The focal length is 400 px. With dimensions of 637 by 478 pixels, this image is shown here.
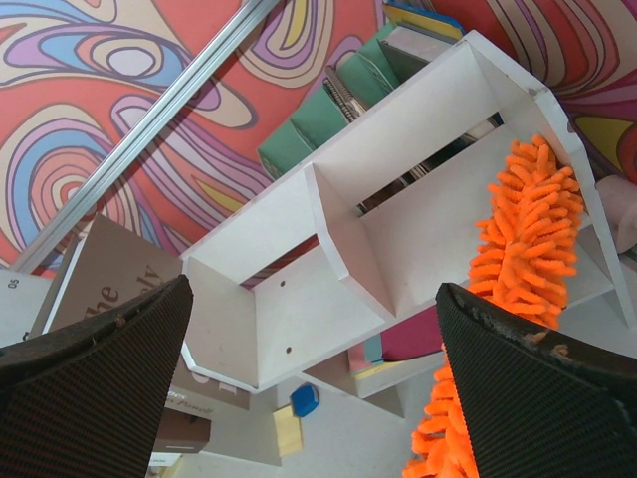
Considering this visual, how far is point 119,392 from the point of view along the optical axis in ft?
0.319

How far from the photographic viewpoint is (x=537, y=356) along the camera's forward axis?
3.27 inches

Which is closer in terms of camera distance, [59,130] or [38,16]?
[38,16]

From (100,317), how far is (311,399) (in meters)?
0.629

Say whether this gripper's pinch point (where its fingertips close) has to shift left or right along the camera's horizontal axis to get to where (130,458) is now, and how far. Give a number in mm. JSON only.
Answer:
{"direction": "left", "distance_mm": 48}

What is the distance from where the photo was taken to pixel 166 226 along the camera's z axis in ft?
2.559

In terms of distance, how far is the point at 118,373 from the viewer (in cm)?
9.7

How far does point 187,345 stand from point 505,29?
50.2 cm

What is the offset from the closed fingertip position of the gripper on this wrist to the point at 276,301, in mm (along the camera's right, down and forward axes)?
(-51, 56, 350)

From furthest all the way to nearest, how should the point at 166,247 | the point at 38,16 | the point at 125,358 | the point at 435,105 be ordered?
the point at 166,247
the point at 38,16
the point at 435,105
the point at 125,358

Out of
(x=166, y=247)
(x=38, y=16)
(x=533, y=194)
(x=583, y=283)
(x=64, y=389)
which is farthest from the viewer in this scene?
(x=166, y=247)

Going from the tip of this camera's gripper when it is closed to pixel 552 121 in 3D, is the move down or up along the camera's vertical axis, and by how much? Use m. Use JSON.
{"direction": "up", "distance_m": 0.099}

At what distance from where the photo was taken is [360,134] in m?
0.380

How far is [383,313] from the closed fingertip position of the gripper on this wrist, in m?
0.233

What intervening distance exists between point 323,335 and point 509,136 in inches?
11.03

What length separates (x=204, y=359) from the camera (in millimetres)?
402

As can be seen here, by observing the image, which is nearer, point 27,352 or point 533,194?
point 27,352

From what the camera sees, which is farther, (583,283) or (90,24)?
(90,24)

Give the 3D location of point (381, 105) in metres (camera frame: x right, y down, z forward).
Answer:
(0.060, -0.129, 0.367)

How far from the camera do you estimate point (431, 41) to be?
0.515m

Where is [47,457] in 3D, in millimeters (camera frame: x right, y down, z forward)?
(-51, 40, 74)

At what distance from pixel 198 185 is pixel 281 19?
0.323 meters

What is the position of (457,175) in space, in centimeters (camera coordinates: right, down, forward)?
(14.8, -7.1, 41.5)

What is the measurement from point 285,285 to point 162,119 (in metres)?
0.336

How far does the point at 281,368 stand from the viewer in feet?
1.432

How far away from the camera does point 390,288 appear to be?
397 millimetres

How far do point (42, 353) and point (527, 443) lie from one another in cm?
10.3
